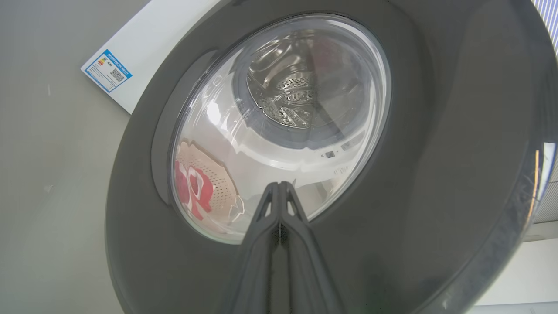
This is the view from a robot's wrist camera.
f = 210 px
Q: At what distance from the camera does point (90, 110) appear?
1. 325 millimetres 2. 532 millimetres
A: 2
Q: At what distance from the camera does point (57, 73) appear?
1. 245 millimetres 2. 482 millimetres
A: 2
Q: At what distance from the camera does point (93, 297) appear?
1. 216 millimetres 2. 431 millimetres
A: 2
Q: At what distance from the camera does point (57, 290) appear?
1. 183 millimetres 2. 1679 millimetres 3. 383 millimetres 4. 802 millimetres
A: 3
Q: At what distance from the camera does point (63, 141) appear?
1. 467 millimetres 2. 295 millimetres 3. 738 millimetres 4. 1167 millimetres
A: 1
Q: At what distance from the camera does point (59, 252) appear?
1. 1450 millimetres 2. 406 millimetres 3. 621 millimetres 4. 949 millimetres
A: 2
